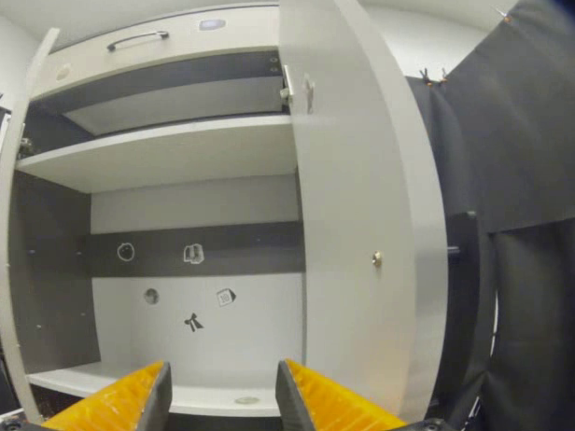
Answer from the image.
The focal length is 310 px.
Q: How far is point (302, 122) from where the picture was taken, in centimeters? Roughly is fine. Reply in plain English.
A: Roughly 31 centimetres from the viewpoint.
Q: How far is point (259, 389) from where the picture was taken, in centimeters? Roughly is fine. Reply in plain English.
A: Roughly 45 centimetres from the viewpoint.
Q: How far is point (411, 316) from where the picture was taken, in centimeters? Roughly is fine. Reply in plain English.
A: Roughly 10 centimetres from the viewpoint.
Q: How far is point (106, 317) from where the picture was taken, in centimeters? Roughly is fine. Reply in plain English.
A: Roughly 58 centimetres from the viewpoint.
